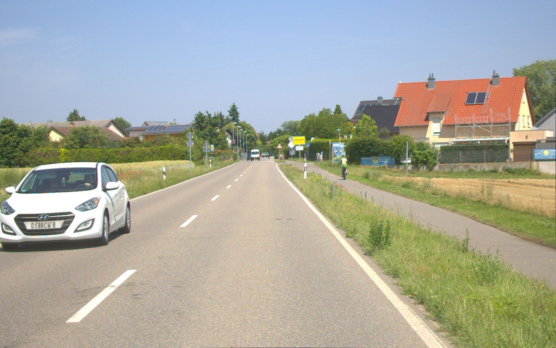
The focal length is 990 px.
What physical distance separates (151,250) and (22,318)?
628 cm

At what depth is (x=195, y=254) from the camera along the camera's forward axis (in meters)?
15.0

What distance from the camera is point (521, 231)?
2425 cm

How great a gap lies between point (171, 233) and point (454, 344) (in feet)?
38.0

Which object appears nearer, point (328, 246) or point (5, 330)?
point (5, 330)

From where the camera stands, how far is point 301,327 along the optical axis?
344 inches

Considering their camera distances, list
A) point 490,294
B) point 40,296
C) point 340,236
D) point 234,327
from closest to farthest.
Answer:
1. point 234,327
2. point 490,294
3. point 40,296
4. point 340,236

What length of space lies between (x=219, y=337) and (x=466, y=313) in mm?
2068

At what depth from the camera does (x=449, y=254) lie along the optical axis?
14.7 m

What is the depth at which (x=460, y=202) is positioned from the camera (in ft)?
117

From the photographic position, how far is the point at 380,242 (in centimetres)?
1456

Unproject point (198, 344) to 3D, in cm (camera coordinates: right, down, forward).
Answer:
(-62, 138, 792)

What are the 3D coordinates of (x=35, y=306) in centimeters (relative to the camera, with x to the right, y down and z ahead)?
(-245, 137, 1008)

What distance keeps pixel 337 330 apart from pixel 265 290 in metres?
2.56

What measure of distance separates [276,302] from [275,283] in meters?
1.55

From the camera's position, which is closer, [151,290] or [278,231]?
[151,290]

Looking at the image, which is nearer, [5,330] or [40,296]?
[5,330]

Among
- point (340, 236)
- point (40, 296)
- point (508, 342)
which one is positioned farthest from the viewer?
point (340, 236)

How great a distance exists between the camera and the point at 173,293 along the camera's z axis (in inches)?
424

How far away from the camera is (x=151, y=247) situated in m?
16.2

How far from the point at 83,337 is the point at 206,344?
1.05 meters

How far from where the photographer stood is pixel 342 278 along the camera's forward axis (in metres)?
12.2

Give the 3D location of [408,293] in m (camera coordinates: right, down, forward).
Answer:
(1.44, 1.33, 10.85)
